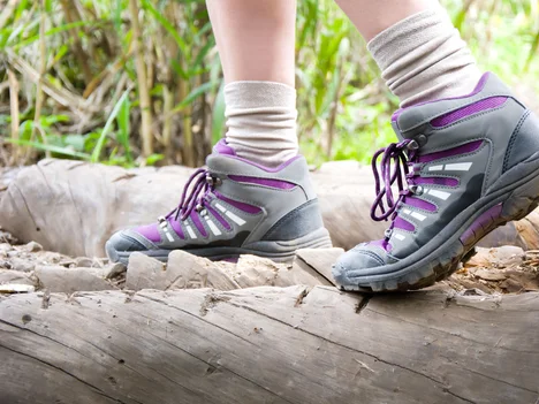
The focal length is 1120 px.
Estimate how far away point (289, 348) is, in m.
1.129
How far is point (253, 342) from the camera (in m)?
1.135
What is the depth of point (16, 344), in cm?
116.2
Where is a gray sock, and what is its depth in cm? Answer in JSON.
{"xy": [425, 59], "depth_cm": 114.4}
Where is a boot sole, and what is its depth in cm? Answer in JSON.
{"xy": [473, 225], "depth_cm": 113.0}
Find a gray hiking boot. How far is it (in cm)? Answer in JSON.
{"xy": [453, 184], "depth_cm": 114.1}
